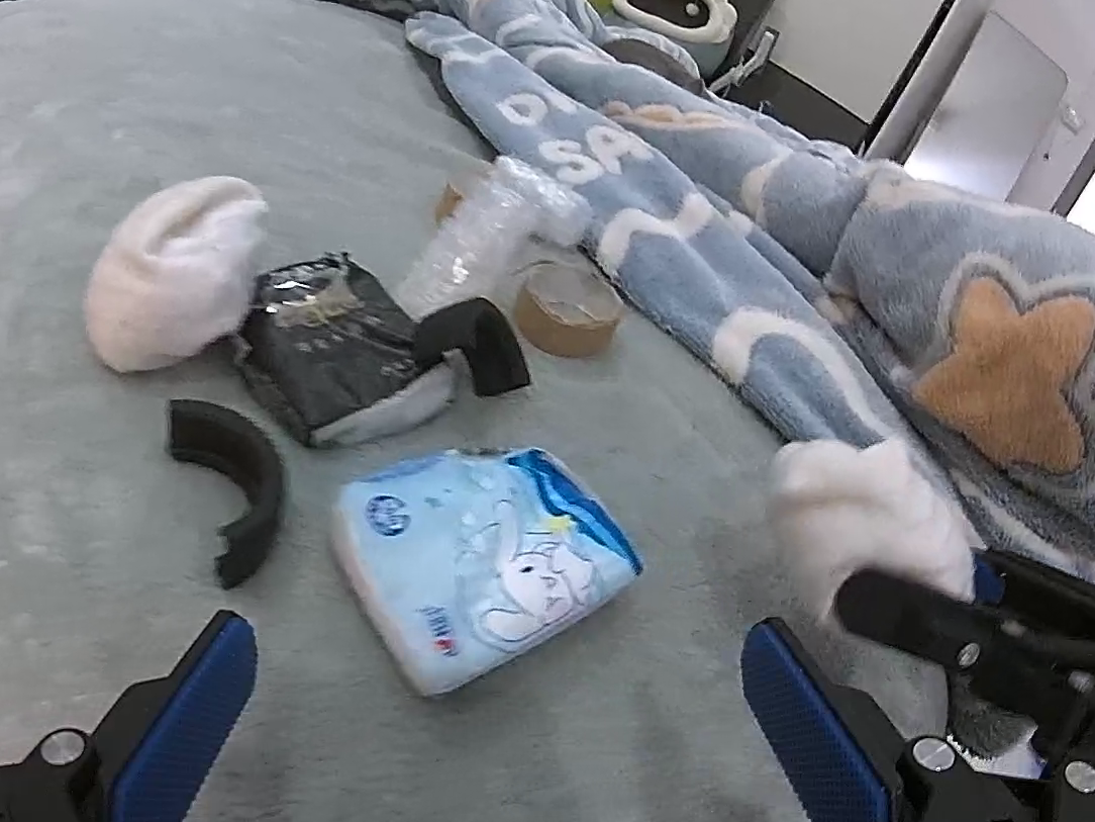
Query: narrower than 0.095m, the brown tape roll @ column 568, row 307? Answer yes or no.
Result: Yes
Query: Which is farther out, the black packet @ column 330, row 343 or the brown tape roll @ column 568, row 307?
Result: The brown tape roll
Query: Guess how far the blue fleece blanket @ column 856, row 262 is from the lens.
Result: Approximately 28cm
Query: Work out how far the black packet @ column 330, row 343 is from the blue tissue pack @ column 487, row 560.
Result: Approximately 9cm
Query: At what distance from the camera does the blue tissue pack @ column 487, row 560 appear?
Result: Approximately 14cm
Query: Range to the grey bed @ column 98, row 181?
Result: Approximately 24cm
